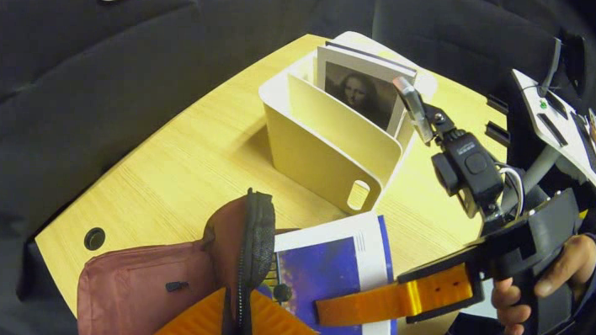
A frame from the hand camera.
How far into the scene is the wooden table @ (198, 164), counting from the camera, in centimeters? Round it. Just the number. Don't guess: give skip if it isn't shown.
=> 54
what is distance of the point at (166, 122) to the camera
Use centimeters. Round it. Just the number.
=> 59
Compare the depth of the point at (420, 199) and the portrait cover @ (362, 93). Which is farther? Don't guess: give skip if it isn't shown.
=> point at (420, 199)
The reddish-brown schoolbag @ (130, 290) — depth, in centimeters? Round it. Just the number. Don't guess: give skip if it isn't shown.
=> 30
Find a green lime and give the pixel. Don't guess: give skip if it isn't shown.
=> skip
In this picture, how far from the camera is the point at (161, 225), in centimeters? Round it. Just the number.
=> 45
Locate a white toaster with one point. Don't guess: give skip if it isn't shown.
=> skip
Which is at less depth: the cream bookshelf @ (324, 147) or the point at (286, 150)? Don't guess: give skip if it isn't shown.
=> cream bookshelf @ (324, 147)
